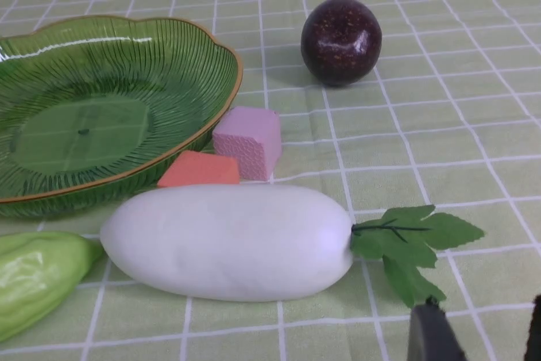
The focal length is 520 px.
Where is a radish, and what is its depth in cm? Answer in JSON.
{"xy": [224, 242], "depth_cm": 24.5}
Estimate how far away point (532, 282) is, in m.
0.271
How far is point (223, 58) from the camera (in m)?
0.396
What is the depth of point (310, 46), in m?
0.401
